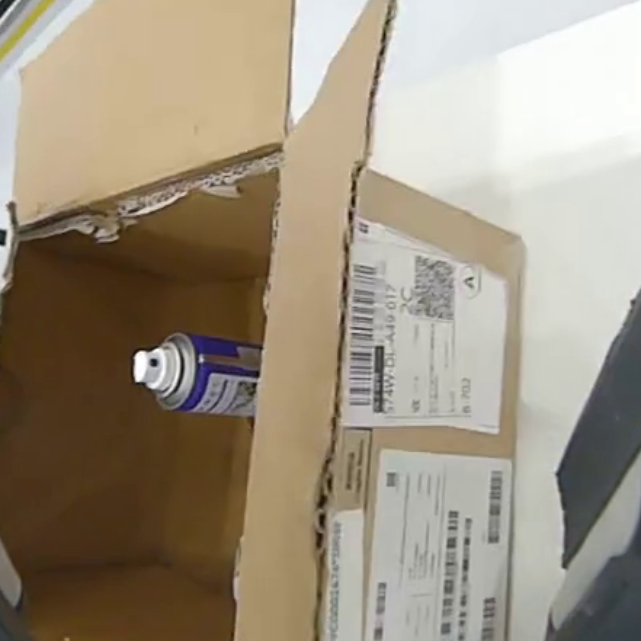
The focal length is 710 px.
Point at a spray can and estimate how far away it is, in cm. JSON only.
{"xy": [192, 371], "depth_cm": 39.1}
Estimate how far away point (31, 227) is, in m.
0.47
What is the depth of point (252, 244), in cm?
42.8
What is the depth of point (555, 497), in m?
0.33
